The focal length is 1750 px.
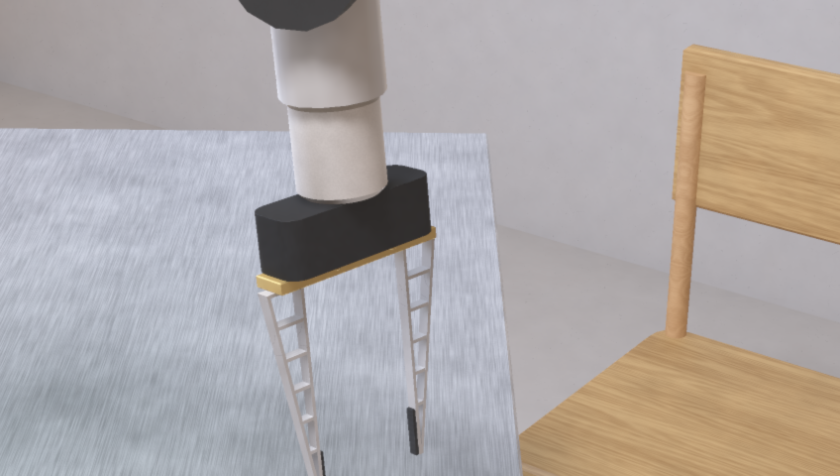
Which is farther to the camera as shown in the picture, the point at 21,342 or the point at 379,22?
the point at 21,342

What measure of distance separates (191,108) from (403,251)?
3436 mm

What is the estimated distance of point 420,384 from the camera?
2.843ft

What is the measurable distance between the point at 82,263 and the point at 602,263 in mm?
2367

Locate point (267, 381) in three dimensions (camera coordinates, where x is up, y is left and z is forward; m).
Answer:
(-0.094, 0.100, 1.155)

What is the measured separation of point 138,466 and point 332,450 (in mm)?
118

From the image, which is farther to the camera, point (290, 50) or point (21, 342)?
point (21, 342)

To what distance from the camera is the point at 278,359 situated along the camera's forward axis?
0.80m

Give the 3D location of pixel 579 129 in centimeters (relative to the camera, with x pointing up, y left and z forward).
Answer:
(22.1, -32.6, 357.2)

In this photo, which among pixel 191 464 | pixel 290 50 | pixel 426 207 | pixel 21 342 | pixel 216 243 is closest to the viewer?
pixel 290 50

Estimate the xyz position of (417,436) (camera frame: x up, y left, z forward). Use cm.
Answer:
(-9.9, 0.1, 86.9)

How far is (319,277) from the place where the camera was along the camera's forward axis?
796 mm

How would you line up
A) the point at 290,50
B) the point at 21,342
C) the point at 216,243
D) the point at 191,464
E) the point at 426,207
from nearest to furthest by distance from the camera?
the point at 290,50, the point at 426,207, the point at 191,464, the point at 21,342, the point at 216,243

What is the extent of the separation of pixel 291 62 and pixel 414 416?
0.20m

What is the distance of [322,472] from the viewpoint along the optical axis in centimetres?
83.0

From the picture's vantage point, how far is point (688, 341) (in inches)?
89.85

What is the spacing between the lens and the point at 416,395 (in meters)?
0.86

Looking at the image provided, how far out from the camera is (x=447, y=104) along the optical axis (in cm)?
375.2

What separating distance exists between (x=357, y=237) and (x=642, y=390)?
140.9cm

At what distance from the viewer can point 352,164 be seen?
2.565ft

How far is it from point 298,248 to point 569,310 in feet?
8.68

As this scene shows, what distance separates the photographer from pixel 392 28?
3771 millimetres
